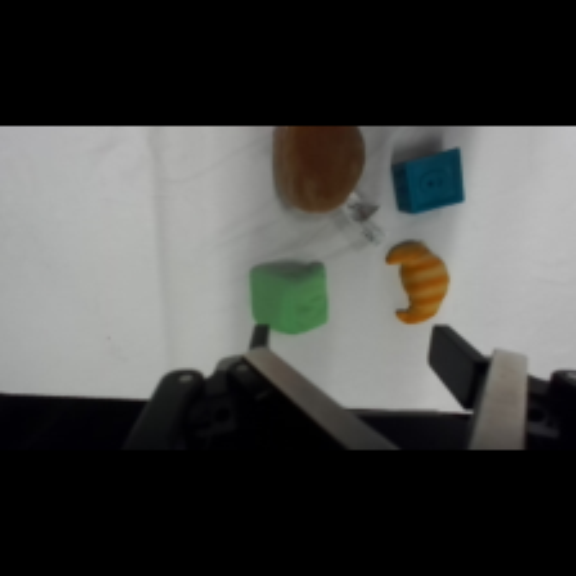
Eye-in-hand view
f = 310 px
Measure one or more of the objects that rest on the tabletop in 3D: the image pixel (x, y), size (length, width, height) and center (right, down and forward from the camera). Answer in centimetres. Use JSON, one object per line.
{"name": "blue cube", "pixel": [428, 183], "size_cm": [6.1, 5.5, 5.3], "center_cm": [15.2, -11.7, 35.1]}
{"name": "green block", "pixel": [286, 297], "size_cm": [10.0, 8.3, 4.2], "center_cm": [0.2, 1.3, 40.0]}
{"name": "orange croissant toy", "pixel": [425, 279], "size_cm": [11.0, 6.6, 2.4], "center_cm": [16.9, -0.7, 40.1]}

